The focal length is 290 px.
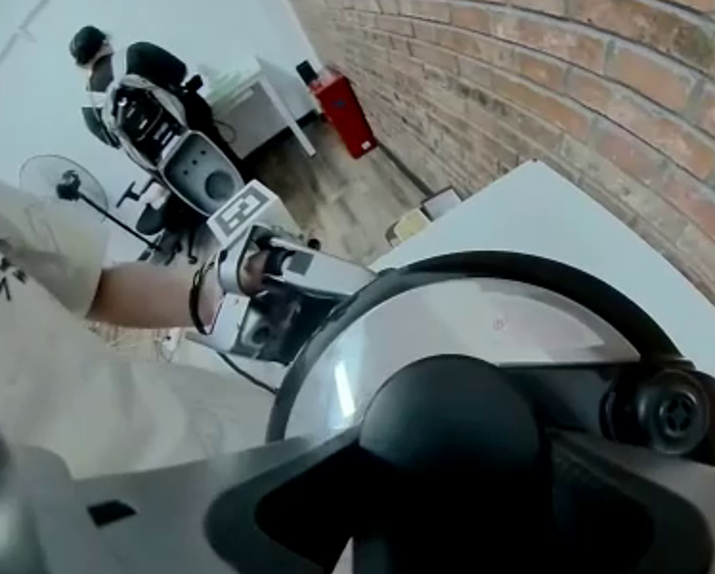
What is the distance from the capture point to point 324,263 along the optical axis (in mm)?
222

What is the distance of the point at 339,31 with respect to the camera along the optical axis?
1.151 meters

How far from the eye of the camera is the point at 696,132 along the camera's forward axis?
0.480 ft

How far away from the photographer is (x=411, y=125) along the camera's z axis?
3.479 feet

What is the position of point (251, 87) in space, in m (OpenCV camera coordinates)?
(-0.786, -1.312, 1.794)

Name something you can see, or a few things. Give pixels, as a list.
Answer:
- steel lid [398,337]

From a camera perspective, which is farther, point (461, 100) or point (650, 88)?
point (461, 100)

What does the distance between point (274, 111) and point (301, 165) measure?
1.726ft

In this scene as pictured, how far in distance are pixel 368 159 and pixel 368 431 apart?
2.037 meters

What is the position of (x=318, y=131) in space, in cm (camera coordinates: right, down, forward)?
(-39.1, -132.7, 241.7)

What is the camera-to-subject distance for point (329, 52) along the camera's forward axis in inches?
61.84

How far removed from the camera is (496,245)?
401 mm

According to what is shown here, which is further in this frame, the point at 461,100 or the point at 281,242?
the point at 461,100

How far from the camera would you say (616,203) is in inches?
12.80

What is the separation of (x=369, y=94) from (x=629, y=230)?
1.419 meters

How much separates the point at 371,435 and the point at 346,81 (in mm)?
1949

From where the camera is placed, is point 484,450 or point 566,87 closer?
point 484,450

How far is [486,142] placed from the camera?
619mm
